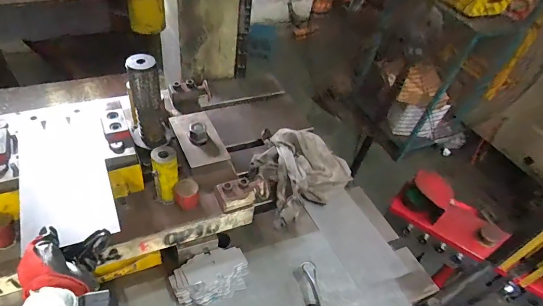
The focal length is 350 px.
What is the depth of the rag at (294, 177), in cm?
83.5
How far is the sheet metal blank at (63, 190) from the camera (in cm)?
53.1
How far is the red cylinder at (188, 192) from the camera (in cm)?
60.2
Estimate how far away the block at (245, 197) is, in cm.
61.5
